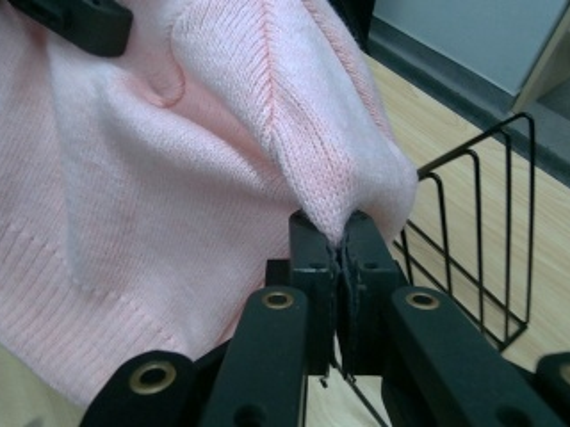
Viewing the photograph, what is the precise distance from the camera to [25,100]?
15.9cm

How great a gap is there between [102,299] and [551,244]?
0.42 m

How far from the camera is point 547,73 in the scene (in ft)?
4.34

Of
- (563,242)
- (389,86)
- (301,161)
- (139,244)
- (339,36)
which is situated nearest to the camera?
(301,161)

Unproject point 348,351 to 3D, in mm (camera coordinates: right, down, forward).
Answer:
(14, 30, 83)

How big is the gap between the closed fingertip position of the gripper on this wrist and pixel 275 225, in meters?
0.03

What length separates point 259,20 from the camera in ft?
0.35

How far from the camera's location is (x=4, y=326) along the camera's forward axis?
170 millimetres

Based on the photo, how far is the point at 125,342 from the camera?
0.553 feet

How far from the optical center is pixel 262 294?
0.241 ft

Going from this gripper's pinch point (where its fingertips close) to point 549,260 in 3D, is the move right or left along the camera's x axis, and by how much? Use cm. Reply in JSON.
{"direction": "right", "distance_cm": 25.3}

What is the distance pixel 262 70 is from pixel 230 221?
0.193 feet

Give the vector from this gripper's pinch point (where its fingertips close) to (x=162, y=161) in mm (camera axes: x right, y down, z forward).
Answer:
(-53, -26, 19)

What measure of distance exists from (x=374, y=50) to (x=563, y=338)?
1.67m

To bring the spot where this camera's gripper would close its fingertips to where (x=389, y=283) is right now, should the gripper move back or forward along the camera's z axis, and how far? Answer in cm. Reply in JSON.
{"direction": "back", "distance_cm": 3.4}

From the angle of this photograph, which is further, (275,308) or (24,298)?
(24,298)

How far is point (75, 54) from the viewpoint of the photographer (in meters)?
0.15

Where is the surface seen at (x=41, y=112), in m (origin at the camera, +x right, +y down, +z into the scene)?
(-0.100, -0.042, 0.161)

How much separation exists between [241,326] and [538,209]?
1.488 feet

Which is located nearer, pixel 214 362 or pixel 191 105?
pixel 214 362

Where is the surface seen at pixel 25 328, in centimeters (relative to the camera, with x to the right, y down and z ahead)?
(-11.3, 5.0, 16.9)

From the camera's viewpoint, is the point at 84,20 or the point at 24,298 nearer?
the point at 84,20

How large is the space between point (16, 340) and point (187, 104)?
13.0cm

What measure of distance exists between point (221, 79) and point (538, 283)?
0.38 metres

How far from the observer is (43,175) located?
0.17m

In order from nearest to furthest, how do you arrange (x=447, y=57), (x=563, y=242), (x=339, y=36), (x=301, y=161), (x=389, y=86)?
(x=301, y=161)
(x=339, y=36)
(x=563, y=242)
(x=389, y=86)
(x=447, y=57)

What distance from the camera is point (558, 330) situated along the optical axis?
0.34 meters
